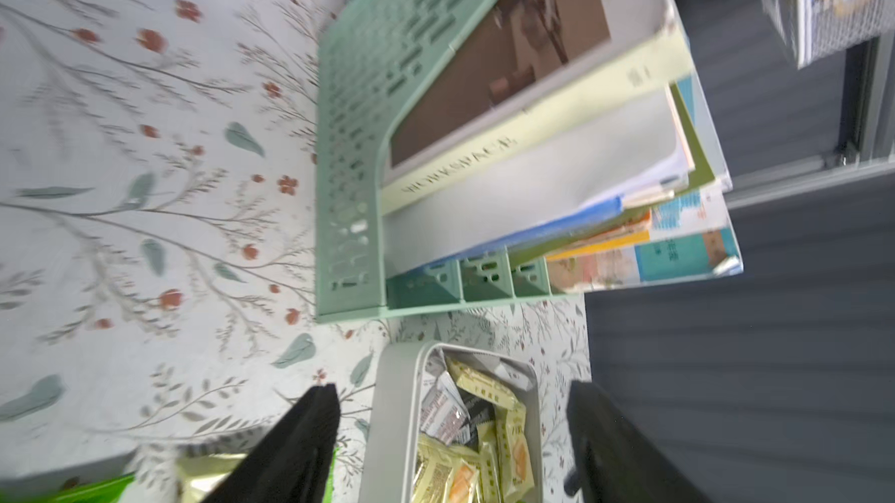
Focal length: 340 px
In the wrist-mounted camera's picture, how far above or below the tool's aim does the storage box at (394, 428) appear? Answer in cm. Roughly is fine.
Down by 17 centimetres
How far in front of the end effector tip, along its axis, is the storage box at (394, 428)? Answer in cm. Roughly is fine.
10 centimetres
What lateral offset separates the storage box at (394, 428) from the gripper's fingertips? Answer in cm. Roughly is fine.
Left by 4 centimetres
